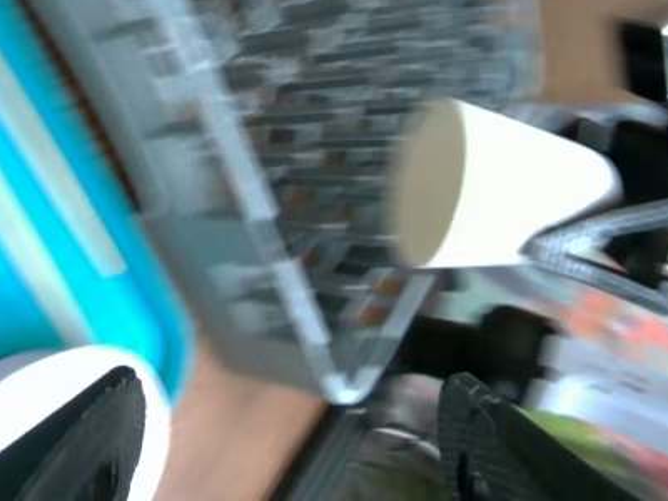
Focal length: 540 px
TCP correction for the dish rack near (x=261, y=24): 0.024 metres left / 0.016 metres up
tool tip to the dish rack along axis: 0.339 metres
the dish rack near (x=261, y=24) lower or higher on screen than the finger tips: higher
